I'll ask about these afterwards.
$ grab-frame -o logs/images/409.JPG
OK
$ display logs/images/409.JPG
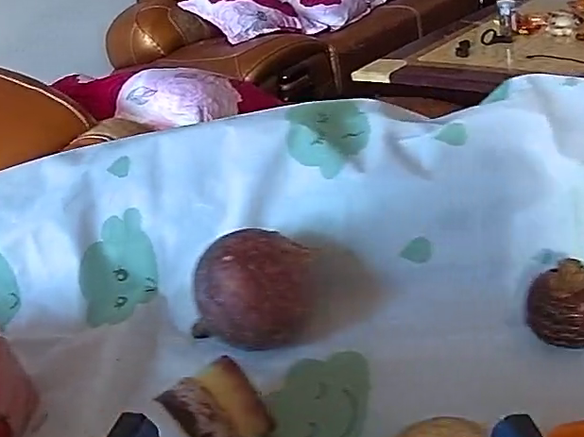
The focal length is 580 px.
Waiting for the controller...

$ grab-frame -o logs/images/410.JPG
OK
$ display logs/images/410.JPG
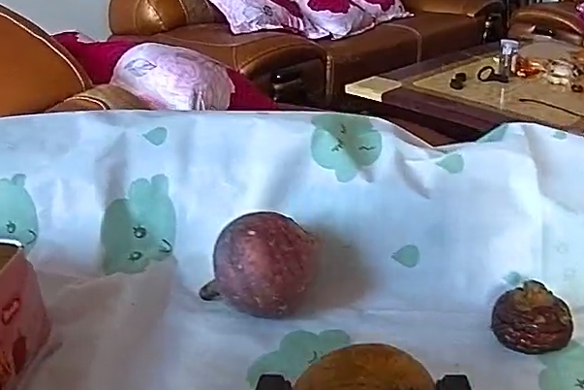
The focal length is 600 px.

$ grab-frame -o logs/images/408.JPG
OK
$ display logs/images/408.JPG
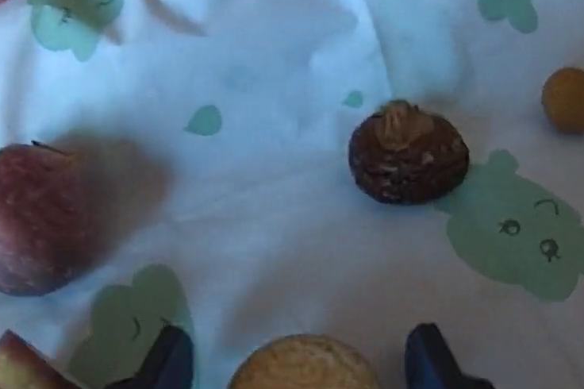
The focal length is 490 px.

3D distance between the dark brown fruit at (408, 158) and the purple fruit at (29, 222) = 11.5cm
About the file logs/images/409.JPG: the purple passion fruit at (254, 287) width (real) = 4.9cm
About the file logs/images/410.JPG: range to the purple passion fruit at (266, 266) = 26.2cm
